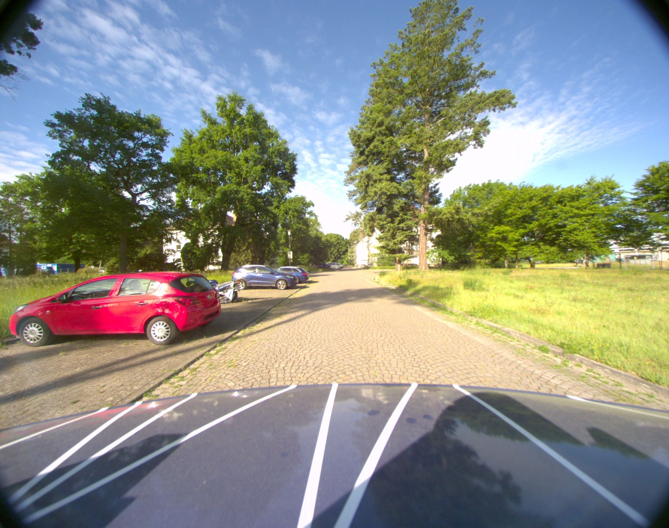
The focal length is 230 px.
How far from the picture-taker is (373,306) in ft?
29.4

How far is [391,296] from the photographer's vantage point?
11978 millimetres

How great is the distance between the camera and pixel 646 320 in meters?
5.77

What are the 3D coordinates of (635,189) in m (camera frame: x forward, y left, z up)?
(19.67, -25.13, 6.44)

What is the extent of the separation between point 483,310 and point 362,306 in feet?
12.8

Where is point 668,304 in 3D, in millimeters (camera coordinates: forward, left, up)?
(7812, -11056, -1256)

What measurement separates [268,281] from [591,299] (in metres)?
15.1

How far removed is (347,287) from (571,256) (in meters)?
70.5

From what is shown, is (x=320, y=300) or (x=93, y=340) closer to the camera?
(x=93, y=340)

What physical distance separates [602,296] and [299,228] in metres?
63.1

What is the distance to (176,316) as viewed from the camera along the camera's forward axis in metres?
4.73

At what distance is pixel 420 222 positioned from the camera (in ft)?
92.7

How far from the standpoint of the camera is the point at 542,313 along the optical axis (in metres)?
6.74

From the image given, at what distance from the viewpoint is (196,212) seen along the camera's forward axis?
24699 millimetres

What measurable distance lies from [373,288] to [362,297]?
4691 mm

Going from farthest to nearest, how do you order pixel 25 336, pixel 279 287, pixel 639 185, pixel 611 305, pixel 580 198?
pixel 580 198 → pixel 639 185 → pixel 279 287 → pixel 611 305 → pixel 25 336

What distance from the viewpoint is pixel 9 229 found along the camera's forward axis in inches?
1245

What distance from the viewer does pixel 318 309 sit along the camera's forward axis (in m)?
8.52

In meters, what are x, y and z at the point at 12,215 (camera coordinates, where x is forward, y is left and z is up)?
(31.61, 43.48, 6.82)

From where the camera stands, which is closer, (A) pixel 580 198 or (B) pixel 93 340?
(B) pixel 93 340

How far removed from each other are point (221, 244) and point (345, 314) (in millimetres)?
28396

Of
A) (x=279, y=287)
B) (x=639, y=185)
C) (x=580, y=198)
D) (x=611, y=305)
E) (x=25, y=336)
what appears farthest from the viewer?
(x=580, y=198)

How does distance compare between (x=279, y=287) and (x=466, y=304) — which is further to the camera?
(x=279, y=287)
